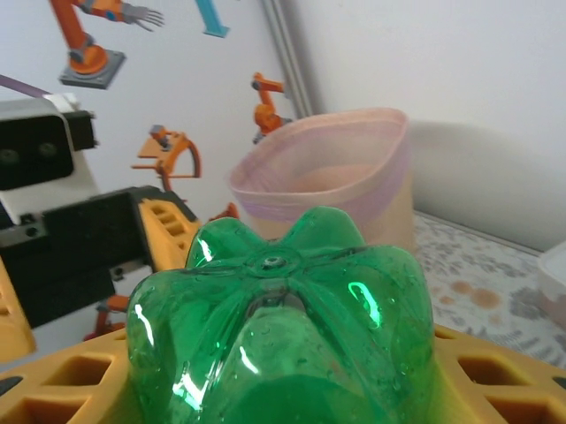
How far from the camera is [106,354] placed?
0.072 m

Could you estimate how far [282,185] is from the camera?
64.2cm

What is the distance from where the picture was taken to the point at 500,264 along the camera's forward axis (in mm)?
604

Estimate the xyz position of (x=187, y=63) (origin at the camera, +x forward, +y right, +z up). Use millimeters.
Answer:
(736, -206, 315)

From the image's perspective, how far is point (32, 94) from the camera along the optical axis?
60.9cm

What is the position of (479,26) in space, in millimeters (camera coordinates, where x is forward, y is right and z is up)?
(522, 296, 280)

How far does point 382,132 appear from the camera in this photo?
569 millimetres

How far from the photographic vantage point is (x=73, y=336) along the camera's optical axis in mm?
766

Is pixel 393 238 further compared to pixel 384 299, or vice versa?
pixel 393 238

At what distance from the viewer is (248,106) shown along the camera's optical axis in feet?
2.760

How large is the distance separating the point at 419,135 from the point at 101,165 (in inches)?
25.82

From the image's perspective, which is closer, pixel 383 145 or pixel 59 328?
pixel 383 145

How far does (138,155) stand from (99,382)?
28.97 inches

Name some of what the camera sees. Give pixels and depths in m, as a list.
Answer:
- bin (327,177): 0.681 m

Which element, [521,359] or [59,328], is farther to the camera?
[59,328]

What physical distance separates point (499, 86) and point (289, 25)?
0.489 metres

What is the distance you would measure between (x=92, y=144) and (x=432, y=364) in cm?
21.5

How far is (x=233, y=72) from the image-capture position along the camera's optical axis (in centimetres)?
79.8
